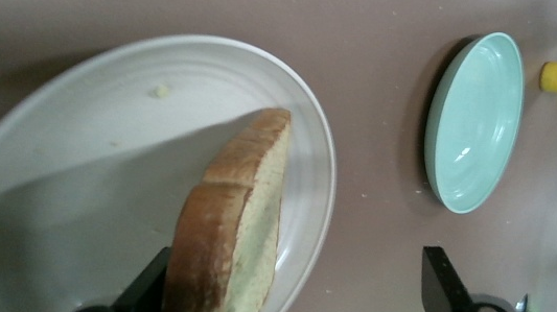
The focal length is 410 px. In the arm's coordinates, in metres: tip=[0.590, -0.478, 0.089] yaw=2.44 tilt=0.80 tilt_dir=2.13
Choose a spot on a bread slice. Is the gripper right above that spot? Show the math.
Bread slice: at (221, 265)
Spot straight below the gripper: (262, 226)
Offset right in the picture ≈ -0.041 m
Offset up in the picture ≈ 0.023 m (measured parallel to the ground, though from here the point appears below the landing spot)
Picture right, in the arm's axes = (cos(yaw), sin(yaw)) = (cos(2.44), sin(2.44)) = (-0.764, 0.645)
Picture up, in the arm's axes = (-sin(yaw), cos(yaw)) = (-0.645, -0.764)
Move = offset right · picture right + offset up · picture up = -0.041 · (-0.764, 0.645) + 0.023 · (-0.645, -0.764) = (0.016, -0.044) m
Goal = tip + move = (0.590, -0.478) + (0.016, -0.044) = (0.606, -0.522) m
Length of the move = √(0.016² + (-0.044)²) = 0.047 m
Lined up (within 0.02 m)? 0.047 ≥ 0.02, so no
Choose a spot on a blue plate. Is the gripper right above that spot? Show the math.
Blue plate: at (477, 103)
Spot straight below the gripper: (262, 226)
Offset right in the picture ≈ 0.343 m
Offset up in the picture ≈ -0.037 m (measured parallel to the ground, though from here the point appears above the landing spot)
Picture right, in the arm's axes = (cos(yaw), sin(yaw)) = (cos(2.44), sin(2.44)) = (-0.764, 0.645)
Picture up, in the arm's axes = (-sin(yaw), cos(yaw)) = (-0.645, -0.764)
Move = offset right · picture right + offset up · picture up = 0.343 · (-0.764, 0.645) + (-0.037) · (-0.645, -0.764) = (-0.238, 0.250) m
Goal = tip + move = (0.590, -0.478) + (-0.238, 0.250) = (0.352, -0.228) m
Length of the move = √((-0.238)² + 0.250²) = 0.345 m
Lined up (within 0.02 m)? 0.345 ≥ 0.02, so no
